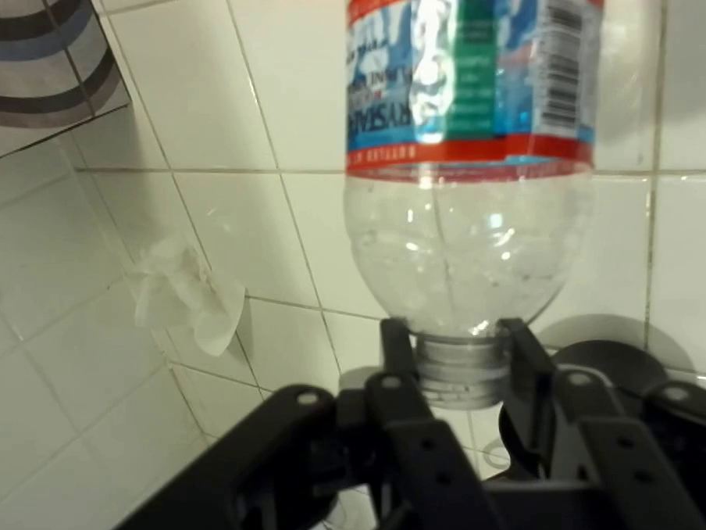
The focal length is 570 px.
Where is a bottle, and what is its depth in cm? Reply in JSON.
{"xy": [472, 69], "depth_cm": 11.5}
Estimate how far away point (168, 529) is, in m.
0.09
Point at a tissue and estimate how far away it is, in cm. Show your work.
Location: (190, 295)
Opposite edges: (136, 271), (240, 312)
Size in the image = √((240 − 136)² + (312 − 271)²) = 112 px
Physical size ≈ 9.4 cm
Depth = focal length × physical size ÷ size in the image = 570 × 9.4 ÷ 112 = 47.8 cm
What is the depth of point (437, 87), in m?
0.12
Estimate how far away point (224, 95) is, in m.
0.36
